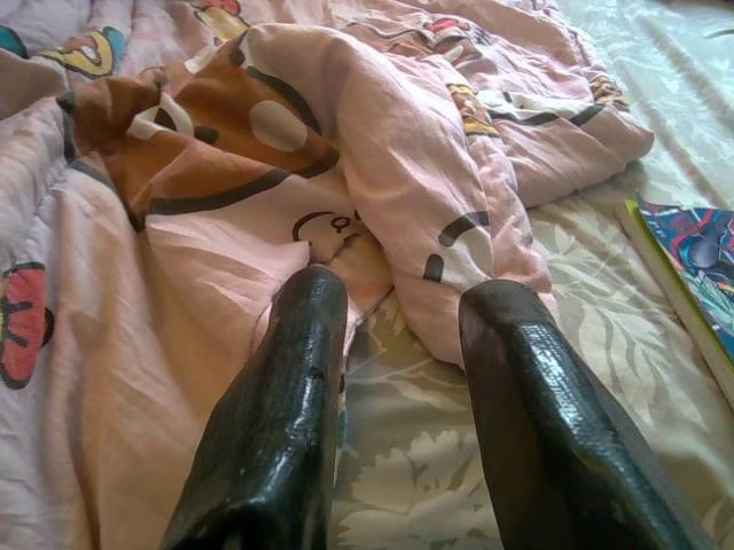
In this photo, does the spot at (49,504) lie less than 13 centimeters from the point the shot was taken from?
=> nope
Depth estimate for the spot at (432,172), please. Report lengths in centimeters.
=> 29.8 centimeters
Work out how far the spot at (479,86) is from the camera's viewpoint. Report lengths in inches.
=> 20.0 inches
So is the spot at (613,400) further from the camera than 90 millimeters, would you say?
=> nope
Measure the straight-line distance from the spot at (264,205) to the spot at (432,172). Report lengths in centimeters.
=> 10.9 centimeters
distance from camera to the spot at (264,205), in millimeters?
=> 295 millimeters
